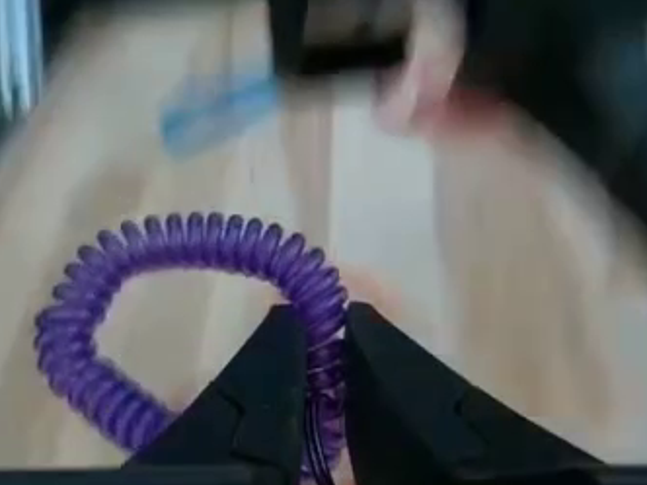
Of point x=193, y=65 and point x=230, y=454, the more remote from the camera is point x=193, y=65.
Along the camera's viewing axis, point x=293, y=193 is 283 millimeters out.
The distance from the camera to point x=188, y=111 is 343 millimeters.
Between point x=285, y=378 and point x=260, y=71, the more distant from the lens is point x=260, y=71.
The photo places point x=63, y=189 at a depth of 309 millimeters.
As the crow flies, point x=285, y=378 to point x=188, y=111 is 289 millimeters.
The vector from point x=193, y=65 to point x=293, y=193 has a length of 147 millimeters.
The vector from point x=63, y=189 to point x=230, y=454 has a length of 281 millimeters.
